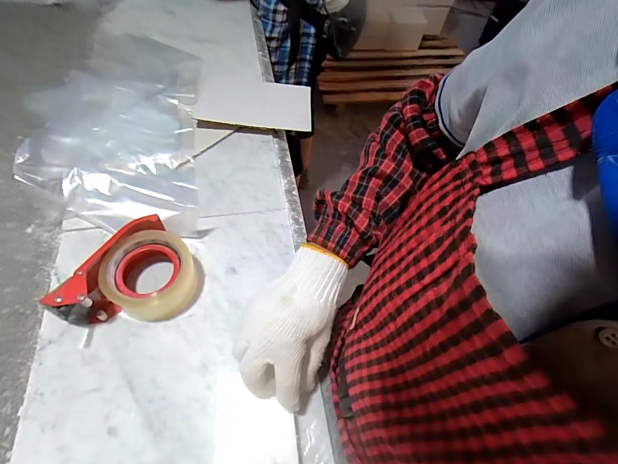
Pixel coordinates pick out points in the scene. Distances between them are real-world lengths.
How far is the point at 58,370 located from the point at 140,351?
83mm

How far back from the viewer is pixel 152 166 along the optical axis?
519mm

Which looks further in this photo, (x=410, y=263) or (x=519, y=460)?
(x=410, y=263)

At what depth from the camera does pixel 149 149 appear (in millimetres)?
534

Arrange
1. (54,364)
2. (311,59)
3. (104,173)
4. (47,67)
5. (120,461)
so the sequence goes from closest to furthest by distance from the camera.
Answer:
1. (120,461)
2. (54,364)
3. (104,173)
4. (47,67)
5. (311,59)

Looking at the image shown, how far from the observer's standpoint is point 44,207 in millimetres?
484

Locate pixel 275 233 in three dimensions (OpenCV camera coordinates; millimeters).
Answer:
(-48, 2, 483)

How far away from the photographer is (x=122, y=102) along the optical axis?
0.58 meters

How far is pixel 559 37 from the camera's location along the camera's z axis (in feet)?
0.57

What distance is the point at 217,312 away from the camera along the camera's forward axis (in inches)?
16.19

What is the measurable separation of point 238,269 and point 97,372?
0.620ft

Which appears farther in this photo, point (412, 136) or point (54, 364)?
point (54, 364)

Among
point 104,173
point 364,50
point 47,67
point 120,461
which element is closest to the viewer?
point 120,461

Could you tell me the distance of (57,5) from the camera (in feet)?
2.62

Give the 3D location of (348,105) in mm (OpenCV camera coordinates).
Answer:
(199, -642, 1707)

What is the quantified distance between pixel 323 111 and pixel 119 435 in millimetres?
1611

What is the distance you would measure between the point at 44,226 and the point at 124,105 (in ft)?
0.79

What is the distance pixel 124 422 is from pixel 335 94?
175.1 cm

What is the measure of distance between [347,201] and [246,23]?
673mm

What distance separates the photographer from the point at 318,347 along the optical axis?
34.1 cm

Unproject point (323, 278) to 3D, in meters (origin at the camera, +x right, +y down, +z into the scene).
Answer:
(0.015, 0.046, 0.335)

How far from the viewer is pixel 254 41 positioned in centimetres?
76.7

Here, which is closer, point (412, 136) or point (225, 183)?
point (412, 136)
